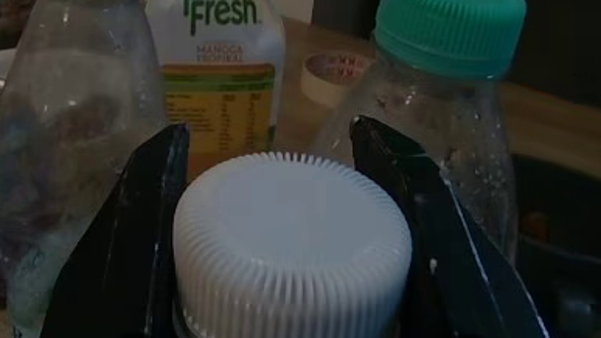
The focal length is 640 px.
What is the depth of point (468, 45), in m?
0.127
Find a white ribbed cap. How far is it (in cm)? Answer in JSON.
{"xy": [294, 250], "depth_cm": 6.9}
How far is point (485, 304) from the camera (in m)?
0.065
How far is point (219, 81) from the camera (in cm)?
29.9
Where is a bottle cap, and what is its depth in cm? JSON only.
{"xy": [449, 22], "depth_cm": 12.6}
